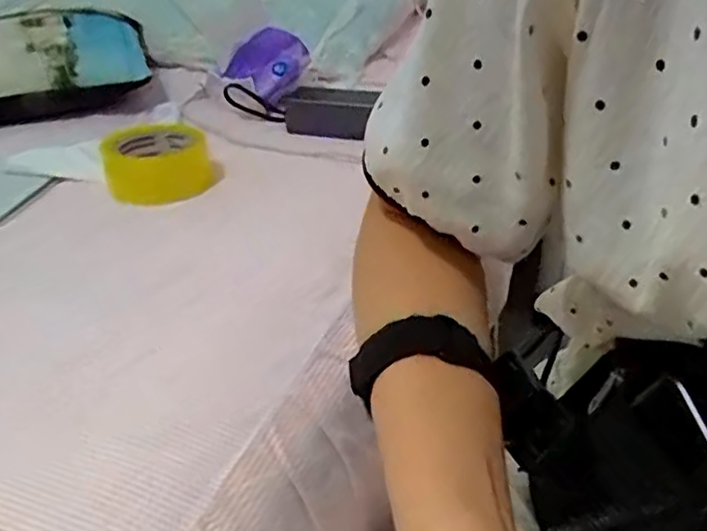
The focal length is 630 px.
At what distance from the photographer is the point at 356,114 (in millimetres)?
795

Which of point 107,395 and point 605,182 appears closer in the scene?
point 605,182

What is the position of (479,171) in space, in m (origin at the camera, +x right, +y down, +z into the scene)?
(0.057, -0.043, 0.287)

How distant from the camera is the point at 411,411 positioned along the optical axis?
259 millimetres

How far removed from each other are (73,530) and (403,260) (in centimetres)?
22.3

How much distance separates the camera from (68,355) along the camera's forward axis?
43.4 cm

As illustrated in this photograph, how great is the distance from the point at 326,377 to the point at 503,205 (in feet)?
0.658

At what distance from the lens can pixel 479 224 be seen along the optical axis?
299 mm

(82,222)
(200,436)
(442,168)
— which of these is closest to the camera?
(442,168)

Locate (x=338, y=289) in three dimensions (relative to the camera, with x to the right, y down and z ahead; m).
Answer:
(-0.012, 0.019, 0.504)

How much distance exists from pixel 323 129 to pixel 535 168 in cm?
53.8

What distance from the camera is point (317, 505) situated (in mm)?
380

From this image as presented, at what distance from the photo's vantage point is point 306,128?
30.90 inches

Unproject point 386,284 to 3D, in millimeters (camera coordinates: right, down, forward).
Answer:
(19, 11, 354)

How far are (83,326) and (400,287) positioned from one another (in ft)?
0.847

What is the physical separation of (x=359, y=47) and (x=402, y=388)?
830mm

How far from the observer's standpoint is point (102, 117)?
2.742 ft

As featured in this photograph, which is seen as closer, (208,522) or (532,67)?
(532,67)

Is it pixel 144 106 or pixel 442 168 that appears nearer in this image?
pixel 442 168

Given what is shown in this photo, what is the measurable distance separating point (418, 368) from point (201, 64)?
0.872 meters

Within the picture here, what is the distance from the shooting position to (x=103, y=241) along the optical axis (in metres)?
0.550

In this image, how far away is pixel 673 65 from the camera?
21.8 centimetres

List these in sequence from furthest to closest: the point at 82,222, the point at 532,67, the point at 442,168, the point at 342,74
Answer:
1. the point at 342,74
2. the point at 82,222
3. the point at 442,168
4. the point at 532,67
